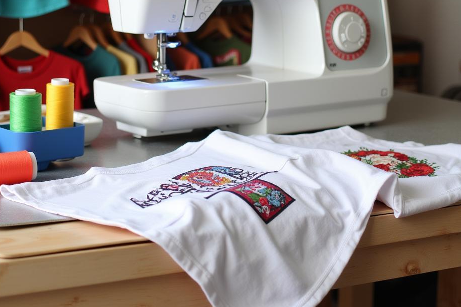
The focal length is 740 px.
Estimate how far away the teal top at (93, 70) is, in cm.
263.1
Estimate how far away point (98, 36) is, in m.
2.730
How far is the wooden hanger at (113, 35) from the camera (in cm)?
276.0
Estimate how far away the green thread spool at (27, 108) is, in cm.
124.8
